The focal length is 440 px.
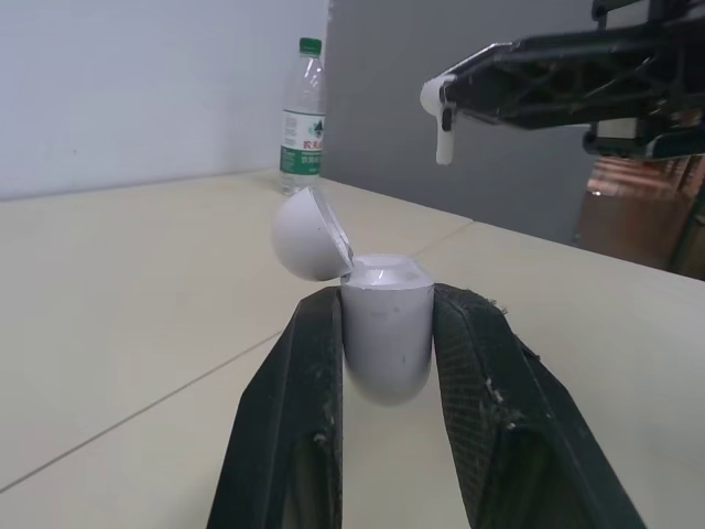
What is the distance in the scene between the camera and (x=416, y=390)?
96mm

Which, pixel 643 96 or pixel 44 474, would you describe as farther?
pixel 44 474

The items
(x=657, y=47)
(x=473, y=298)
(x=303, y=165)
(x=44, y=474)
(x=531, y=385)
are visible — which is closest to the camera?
(x=531, y=385)

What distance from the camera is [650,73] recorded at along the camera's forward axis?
0.119 metres

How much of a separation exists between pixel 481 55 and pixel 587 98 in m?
0.033

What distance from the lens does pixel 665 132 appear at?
5.37 inches

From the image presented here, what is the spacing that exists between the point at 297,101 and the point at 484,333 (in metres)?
0.608

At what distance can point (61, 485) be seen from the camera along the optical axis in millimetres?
185

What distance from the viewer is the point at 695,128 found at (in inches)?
5.27

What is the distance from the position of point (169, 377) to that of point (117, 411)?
35 mm

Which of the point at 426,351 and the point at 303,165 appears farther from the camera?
the point at 303,165

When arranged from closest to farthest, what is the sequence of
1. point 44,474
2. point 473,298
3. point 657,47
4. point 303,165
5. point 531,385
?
1. point 531,385
2. point 473,298
3. point 657,47
4. point 44,474
5. point 303,165

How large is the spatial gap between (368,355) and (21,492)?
0.604ft

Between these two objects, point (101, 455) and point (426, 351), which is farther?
point (101, 455)

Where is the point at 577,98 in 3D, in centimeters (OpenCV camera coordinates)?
(6.6, -4.9, 12.4)

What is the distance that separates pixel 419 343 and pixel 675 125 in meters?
0.115

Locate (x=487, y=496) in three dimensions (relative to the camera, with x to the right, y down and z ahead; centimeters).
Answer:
(2.0, 3.4, 6.4)

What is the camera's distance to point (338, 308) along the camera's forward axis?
0.285ft

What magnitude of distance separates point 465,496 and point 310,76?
62.9 cm

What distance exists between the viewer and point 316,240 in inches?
3.52

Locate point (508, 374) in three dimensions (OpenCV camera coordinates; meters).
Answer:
(0.023, 0.016, 0.064)

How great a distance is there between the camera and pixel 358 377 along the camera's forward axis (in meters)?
0.095

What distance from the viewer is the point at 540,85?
12.1cm
